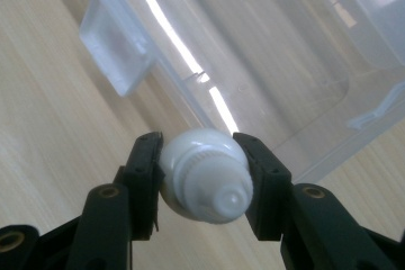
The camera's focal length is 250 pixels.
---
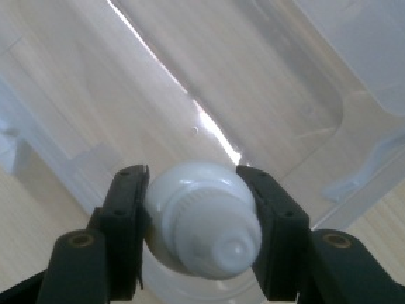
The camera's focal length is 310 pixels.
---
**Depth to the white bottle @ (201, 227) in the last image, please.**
6.9 cm

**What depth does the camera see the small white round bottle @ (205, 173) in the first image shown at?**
7.0 cm

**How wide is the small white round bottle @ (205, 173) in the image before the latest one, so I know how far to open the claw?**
2.8 cm

